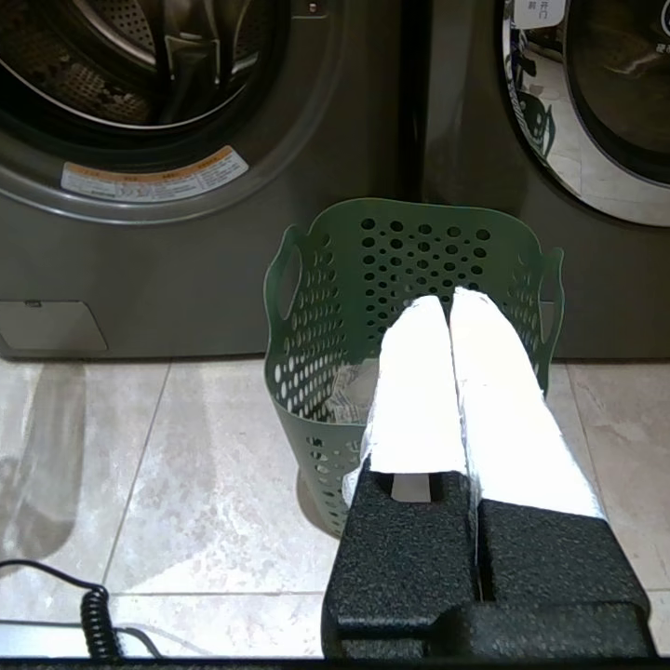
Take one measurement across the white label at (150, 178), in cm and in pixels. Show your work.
Actual span ≈ 25.2 cm
Edge pixels: (63, 187), (248, 168)
Span in the image = √((248 - 63)² + (187 - 168)²) = 186 px
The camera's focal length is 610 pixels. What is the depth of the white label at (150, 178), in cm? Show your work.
Distance from the camera = focal length × actual span / span in the image = 610 × 25.2 / 186 = 82.6 cm
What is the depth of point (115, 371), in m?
1.03
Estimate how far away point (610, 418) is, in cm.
99.8
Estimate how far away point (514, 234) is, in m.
0.83
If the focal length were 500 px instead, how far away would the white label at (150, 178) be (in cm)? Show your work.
Distance from the camera = focal length × actual span / span in the image = 500 × 25.2 / 186 = 67.7 cm
